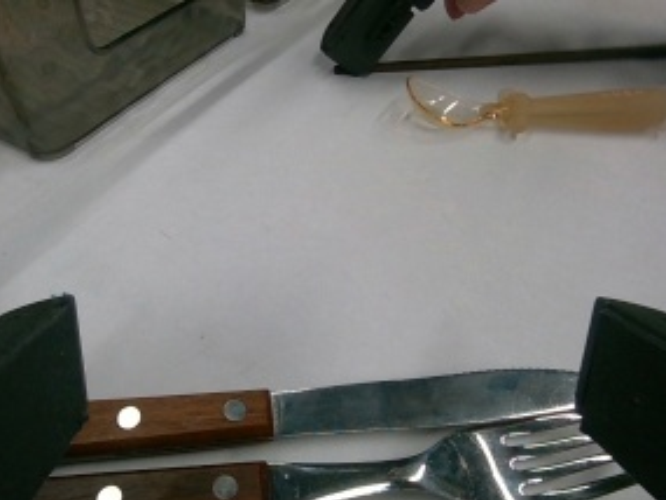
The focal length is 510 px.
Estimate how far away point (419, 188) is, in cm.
20.9
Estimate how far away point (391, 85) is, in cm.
25.8
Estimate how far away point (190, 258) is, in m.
0.179
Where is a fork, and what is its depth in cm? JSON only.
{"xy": [517, 470], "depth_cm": 13.2}
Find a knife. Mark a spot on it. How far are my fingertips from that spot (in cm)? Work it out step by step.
Where the fingertips would meet: at (328, 313), depth ≈ 11.4 cm
Knife: at (174, 424), depth ≈ 13.0 cm
Forward = object depth - fingertip depth = 13.0 - 11.4 = 1.6 cm
Right of the fingertips ≈ -3.8 cm
Down from the fingertips ≈ 3.0 cm
Distance = √(forward² + right² + down²) = √(1.6² + (-3.8)² + 3.0²) = 5.1 cm
